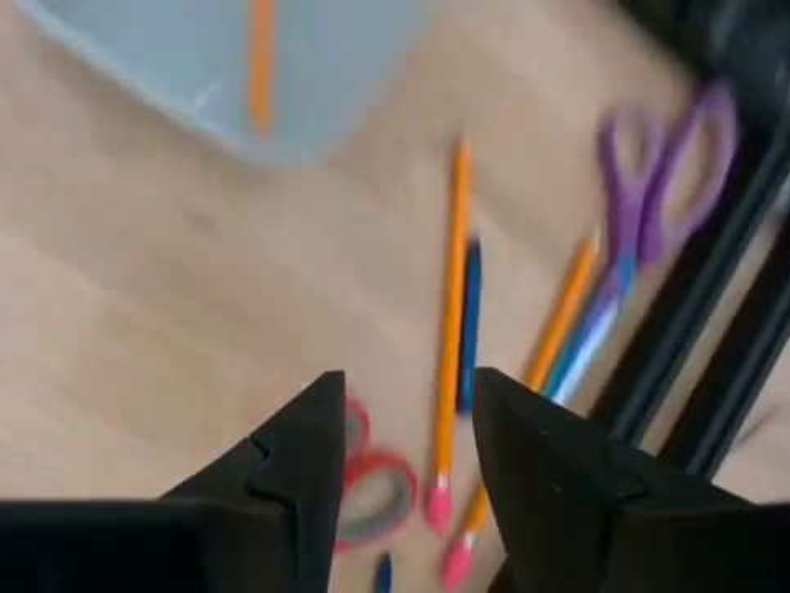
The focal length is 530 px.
[request] Need to move the gripper away from the pencil @ [440, 496] — which way sideways should it go?
[reply] Left.
[request] Would the gripper's fingertips need to travel 30 cm or less in a straight line to reach the red scissors @ [371, 462]? True or false?
[reply] True.
